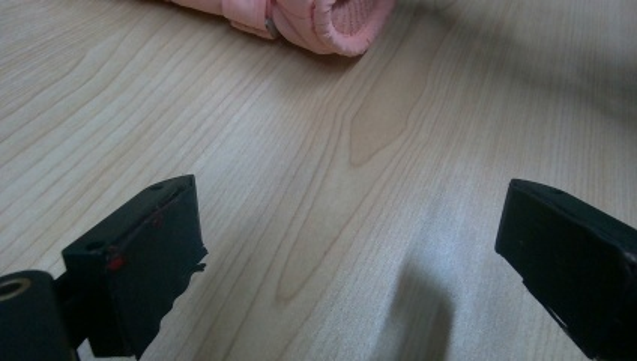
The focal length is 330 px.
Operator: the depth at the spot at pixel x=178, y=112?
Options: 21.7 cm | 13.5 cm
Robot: 13.5 cm
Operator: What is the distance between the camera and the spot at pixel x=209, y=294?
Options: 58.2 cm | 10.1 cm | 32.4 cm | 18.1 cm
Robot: 10.1 cm
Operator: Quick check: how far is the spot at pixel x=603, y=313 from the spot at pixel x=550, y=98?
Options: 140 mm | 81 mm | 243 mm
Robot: 140 mm
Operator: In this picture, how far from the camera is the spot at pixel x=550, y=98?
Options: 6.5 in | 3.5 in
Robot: 6.5 in
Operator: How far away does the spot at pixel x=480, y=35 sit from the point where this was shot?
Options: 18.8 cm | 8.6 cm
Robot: 18.8 cm
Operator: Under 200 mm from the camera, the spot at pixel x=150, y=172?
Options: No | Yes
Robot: Yes
